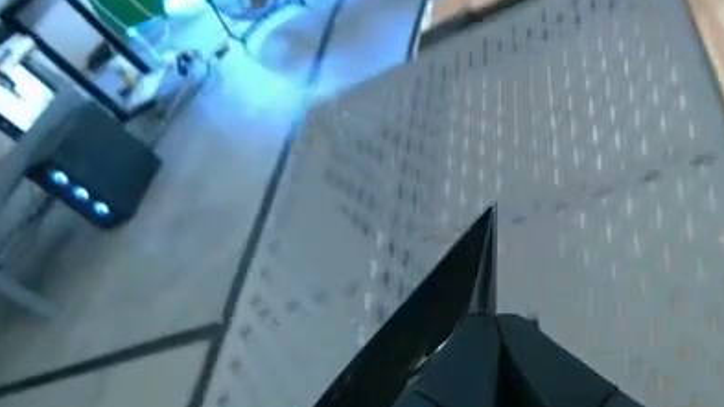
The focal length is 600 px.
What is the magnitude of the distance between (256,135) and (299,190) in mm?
2702

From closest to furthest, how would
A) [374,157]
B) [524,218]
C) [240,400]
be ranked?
1. [524,218]
2. [240,400]
3. [374,157]

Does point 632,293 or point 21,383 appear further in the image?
point 21,383

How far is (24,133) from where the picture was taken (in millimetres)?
3299

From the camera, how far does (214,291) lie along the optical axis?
224.3cm

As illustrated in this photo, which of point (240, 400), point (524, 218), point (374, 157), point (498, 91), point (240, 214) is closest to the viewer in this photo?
point (524, 218)

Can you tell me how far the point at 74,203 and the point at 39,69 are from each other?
3.125 feet

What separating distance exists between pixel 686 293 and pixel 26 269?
397.7 cm

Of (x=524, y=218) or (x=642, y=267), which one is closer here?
(x=642, y=267)

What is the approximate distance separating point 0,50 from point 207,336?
237.8 centimetres

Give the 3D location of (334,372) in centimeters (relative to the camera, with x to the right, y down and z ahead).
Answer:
(-0.9, 6.1, 21.4)

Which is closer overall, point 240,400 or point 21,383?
point 240,400

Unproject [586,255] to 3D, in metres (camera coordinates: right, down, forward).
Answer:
(0.071, 0.016, 0.180)

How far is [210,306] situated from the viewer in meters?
2.192

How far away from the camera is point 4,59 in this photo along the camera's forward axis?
11.219 feet

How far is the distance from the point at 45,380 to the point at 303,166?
106.20 inches

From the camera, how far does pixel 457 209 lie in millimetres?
233

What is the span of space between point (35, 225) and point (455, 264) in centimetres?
396.5

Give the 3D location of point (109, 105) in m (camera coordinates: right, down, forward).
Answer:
(-1.508, -0.583, 3.882)

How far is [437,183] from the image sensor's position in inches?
9.95

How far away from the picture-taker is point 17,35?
143.00 inches

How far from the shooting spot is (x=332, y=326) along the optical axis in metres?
0.232

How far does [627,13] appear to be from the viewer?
0.249m
